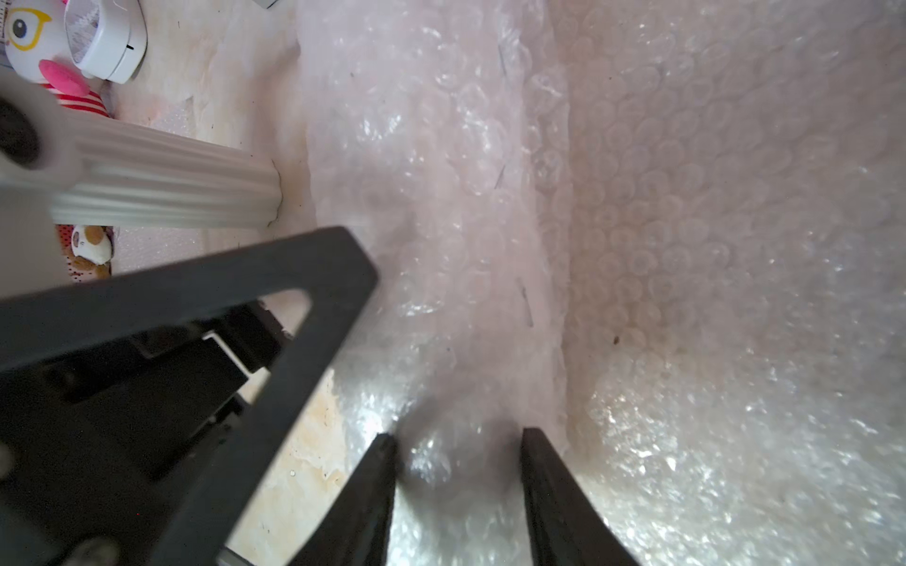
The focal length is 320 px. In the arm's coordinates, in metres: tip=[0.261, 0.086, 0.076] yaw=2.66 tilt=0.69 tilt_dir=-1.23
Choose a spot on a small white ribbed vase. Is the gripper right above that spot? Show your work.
Small white ribbed vase: at (162, 191)
Where the gripper would land: (456, 459)
Error right in the image ≈ -0.209 m
Error up in the image ≈ 0.097 m
Image right, in the arm's axes = (cos(yaw), sin(yaw)) = (cos(2.66), sin(2.66)) = (-0.886, 0.463)
Image up, in the arm's axes = (-sin(yaw), cos(yaw)) = (-0.463, -0.886)
Move = error right × image right + error up × image up = -0.209 × (-0.886, 0.463) + 0.097 × (-0.463, -0.886) = (0.140, -0.183) m
Goal = tip + move = (0.261, 0.086) + (0.140, -0.183) = (0.401, -0.097) m
Length of the move = √(0.140² + (-0.183)²) = 0.230 m
Lined up (within 0.02 m)? 0.230 ≥ 0.02, so no
